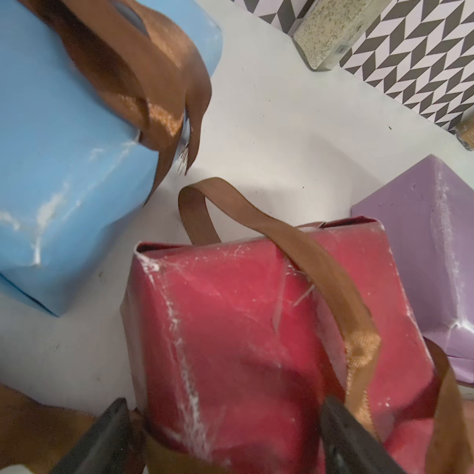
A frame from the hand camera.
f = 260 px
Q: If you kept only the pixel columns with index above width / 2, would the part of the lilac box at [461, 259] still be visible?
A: yes
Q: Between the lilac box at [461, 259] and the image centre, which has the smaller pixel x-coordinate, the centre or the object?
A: the centre
